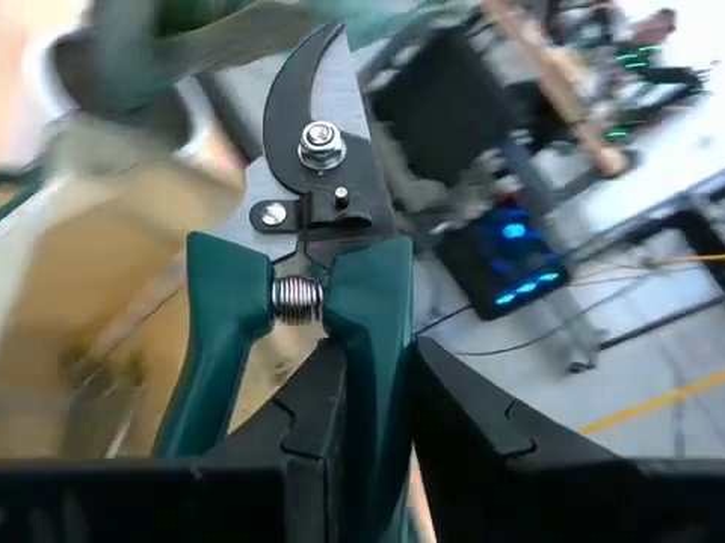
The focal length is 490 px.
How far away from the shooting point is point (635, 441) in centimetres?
302.9

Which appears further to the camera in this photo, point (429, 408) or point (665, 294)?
point (665, 294)

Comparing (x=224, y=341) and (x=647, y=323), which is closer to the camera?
(x=224, y=341)

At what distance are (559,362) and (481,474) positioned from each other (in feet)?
9.937

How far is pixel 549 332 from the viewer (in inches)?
116.65

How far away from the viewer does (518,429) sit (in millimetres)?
66

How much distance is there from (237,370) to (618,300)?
10.678 ft

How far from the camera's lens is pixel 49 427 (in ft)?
0.697

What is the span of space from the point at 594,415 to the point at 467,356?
112.9cm

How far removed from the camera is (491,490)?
0.202 ft

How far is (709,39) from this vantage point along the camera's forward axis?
8.531ft

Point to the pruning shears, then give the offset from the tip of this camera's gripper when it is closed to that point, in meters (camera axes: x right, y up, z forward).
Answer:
[302, 258], offset (-0.016, 0.022, -0.001)

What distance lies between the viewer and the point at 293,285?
10.4 centimetres

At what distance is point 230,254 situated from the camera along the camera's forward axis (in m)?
0.105

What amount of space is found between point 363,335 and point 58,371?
19.4cm

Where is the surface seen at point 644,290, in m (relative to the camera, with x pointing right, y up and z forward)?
(1.607, -0.109, 2.911)

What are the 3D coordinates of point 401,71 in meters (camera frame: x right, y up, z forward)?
(0.161, 0.869, 2.134)

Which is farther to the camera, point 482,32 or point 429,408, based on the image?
point 482,32
